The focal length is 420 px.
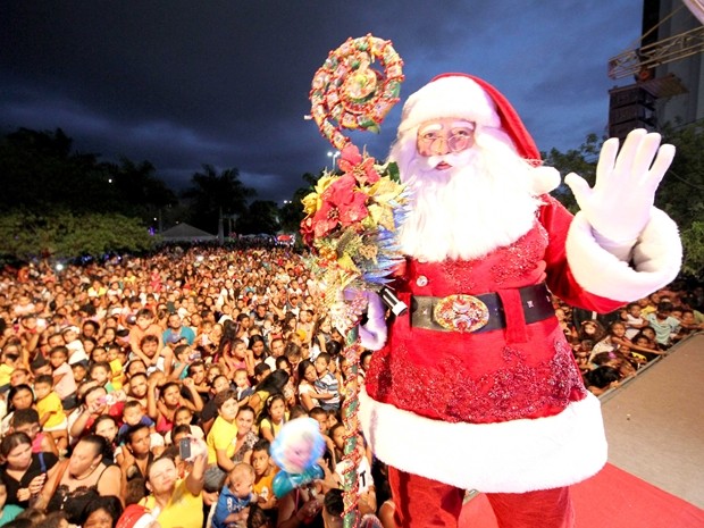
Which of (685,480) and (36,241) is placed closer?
(685,480)

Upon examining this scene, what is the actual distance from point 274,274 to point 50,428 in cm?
1028

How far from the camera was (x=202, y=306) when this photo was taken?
8.88 meters

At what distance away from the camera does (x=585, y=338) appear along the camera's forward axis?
6605mm

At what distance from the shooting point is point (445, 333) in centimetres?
153

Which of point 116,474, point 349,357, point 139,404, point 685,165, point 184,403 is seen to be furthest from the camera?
point 685,165

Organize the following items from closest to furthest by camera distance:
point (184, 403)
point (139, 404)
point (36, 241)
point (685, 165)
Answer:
point (139, 404) → point (184, 403) → point (685, 165) → point (36, 241)

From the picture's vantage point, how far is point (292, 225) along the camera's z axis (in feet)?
120

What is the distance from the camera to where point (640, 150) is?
49.7 inches

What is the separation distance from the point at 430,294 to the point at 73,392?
4.87 meters

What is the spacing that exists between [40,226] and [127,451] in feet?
52.8

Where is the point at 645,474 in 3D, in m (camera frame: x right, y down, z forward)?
(1.85, 1.33, 2.65)

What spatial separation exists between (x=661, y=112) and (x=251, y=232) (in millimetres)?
43754

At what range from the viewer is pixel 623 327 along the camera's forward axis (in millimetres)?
6465

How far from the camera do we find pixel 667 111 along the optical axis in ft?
63.5

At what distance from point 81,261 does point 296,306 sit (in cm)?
1486

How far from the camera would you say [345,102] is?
5.36ft

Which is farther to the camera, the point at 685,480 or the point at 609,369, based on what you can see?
the point at 609,369

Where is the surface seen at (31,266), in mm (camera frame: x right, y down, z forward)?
(-10612, 75, 13867)

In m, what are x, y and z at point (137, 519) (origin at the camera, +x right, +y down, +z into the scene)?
(-1.25, 1.49, 2.45)

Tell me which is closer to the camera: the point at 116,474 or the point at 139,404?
the point at 116,474

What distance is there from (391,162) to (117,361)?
16.5ft

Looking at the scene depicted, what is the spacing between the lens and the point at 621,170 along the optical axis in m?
1.28
